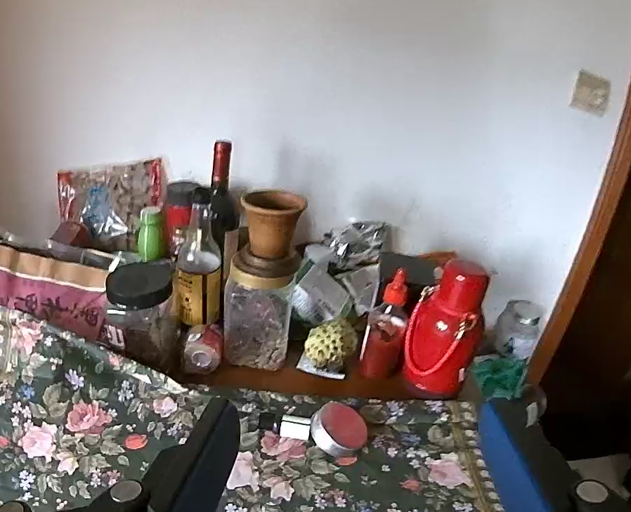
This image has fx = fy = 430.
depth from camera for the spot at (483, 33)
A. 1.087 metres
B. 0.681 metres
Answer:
B. 0.681 metres
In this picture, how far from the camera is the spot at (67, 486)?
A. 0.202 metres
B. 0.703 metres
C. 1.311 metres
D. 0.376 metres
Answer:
D. 0.376 metres
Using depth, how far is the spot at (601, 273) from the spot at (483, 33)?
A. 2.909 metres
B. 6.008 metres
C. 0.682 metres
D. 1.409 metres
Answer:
D. 1.409 metres
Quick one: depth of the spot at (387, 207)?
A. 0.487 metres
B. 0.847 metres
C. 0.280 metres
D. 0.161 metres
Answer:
B. 0.847 metres
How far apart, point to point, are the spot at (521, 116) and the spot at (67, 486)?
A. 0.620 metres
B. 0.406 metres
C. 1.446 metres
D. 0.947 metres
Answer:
D. 0.947 metres
